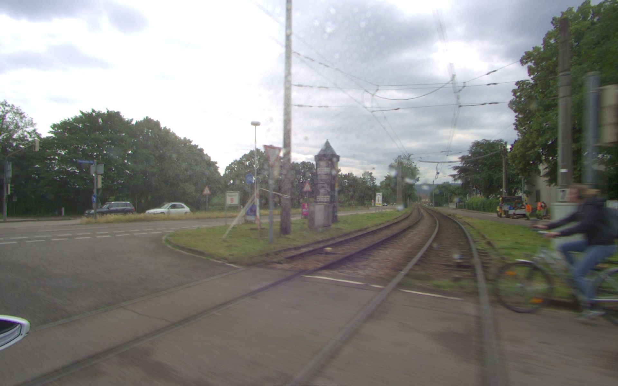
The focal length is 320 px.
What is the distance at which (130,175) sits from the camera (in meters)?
42.5

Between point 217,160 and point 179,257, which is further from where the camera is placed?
point 217,160

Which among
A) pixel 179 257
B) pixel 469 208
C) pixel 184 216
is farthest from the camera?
pixel 469 208

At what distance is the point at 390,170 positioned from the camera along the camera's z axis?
76.4m

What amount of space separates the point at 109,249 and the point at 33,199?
44.4 metres

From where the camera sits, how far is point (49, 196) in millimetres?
44920

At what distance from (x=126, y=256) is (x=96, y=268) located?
1.43m

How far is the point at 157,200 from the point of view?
50177mm

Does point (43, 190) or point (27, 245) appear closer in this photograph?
point (27, 245)

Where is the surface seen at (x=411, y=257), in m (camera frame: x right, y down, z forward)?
(3.17, 1.74, 9.77)

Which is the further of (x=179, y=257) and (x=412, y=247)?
(x=412, y=247)

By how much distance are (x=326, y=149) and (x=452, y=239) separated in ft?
31.4

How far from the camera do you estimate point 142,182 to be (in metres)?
43.7

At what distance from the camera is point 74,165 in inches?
1624

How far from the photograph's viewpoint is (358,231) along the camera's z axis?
17825 mm

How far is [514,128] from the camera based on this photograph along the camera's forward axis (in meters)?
39.2

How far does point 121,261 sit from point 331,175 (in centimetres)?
1456

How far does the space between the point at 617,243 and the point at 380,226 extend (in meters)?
18.8

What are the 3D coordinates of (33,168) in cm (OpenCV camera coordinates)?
(-3485, -374, 3989)

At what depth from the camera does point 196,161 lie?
5247 centimetres

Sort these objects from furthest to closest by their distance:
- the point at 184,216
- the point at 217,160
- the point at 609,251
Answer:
1. the point at 217,160
2. the point at 184,216
3. the point at 609,251

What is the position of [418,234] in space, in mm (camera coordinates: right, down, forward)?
(5951, 1859, 17216)

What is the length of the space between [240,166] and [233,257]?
61778 mm
